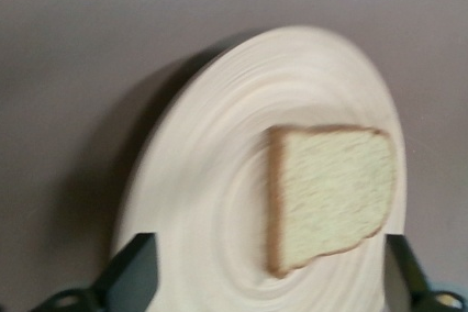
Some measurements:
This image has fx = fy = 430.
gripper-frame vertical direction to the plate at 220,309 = down
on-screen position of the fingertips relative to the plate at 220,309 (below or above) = above
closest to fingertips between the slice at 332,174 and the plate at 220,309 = the plate
